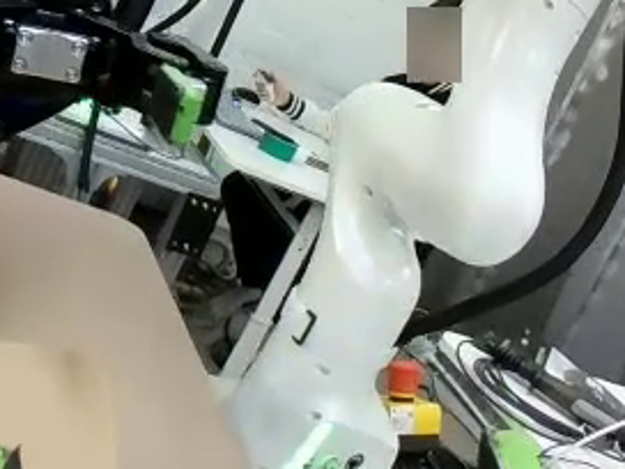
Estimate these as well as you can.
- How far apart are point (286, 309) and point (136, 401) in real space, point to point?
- ~26.6 cm
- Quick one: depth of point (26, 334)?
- ~54.6 cm
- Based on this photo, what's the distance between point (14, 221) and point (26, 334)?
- ~18.8 cm
